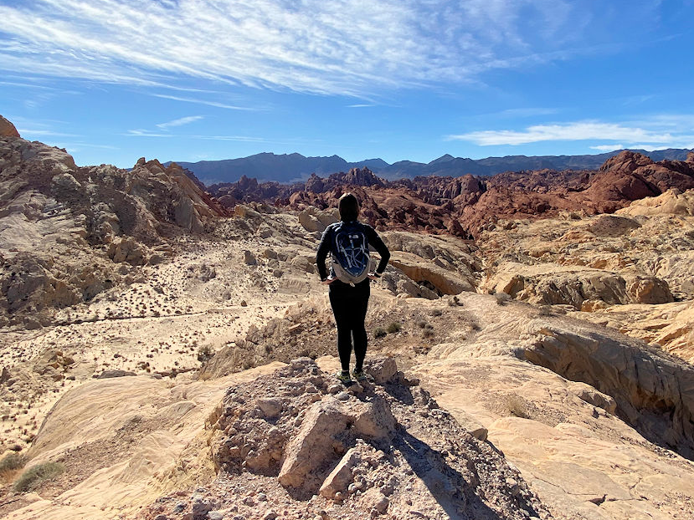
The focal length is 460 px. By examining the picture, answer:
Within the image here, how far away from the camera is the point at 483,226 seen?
45873mm

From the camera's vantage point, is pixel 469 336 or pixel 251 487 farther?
pixel 469 336

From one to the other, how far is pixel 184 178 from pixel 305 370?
91.2ft

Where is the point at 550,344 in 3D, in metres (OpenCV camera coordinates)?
(4.27, 1.76, 9.66)

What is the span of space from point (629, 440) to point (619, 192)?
50.7 m

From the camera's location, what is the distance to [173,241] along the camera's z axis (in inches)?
914

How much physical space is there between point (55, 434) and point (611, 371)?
32.9 ft

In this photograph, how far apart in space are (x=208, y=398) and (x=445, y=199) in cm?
7126

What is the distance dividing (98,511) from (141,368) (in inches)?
362

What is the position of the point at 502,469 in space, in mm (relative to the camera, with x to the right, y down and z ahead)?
(1175, 1578, 3491)

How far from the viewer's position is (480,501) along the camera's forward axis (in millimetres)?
2874

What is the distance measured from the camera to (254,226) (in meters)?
28.5

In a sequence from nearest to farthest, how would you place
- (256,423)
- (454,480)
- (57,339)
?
1. (454,480)
2. (256,423)
3. (57,339)

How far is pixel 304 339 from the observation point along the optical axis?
11051mm

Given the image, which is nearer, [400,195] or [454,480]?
[454,480]

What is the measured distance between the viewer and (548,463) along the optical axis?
4876mm

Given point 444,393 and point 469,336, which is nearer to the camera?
point 444,393

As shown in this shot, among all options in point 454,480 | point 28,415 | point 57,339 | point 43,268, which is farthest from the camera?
point 43,268

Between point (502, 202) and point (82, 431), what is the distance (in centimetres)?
4870

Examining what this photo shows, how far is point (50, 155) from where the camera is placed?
2393 centimetres

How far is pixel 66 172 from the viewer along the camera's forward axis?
74.5 feet

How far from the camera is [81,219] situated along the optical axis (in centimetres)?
2031

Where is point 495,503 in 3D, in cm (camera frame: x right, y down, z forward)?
(97, 160, 304)
